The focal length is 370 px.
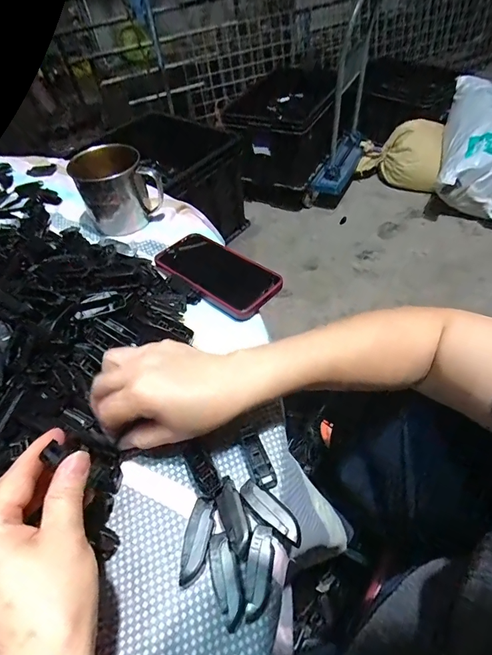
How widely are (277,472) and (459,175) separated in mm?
1688

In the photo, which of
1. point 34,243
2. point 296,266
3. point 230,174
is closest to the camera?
point 34,243

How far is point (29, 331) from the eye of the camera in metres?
0.329

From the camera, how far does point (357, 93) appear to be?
2.149 metres

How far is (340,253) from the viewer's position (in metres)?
1.654

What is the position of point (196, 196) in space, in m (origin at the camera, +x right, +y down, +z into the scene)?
(-0.160, -0.427, 1.212)

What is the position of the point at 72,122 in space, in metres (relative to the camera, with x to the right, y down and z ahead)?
(-0.836, -0.991, 1.791)

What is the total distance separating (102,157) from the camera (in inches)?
20.54

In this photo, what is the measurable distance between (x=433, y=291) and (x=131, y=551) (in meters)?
1.568

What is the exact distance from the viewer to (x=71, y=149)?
190.7 cm

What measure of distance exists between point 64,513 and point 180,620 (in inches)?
4.65

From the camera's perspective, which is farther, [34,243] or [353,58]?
[353,58]

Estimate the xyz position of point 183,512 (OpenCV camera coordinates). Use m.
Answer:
(-0.048, 0.144, 0.288)

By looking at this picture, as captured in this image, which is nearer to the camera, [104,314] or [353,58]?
[104,314]

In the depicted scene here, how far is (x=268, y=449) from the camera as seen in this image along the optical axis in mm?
315

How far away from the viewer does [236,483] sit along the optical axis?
11.77 inches

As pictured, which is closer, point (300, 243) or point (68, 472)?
point (68, 472)

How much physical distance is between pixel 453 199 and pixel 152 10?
2084 mm

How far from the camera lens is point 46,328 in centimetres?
33.7

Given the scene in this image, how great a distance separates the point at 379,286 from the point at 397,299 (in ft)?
0.298

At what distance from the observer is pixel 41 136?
6.064 feet

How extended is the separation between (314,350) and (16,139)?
2160 mm

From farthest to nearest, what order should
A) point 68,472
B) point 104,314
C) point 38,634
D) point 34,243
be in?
1. point 34,243
2. point 104,314
3. point 68,472
4. point 38,634
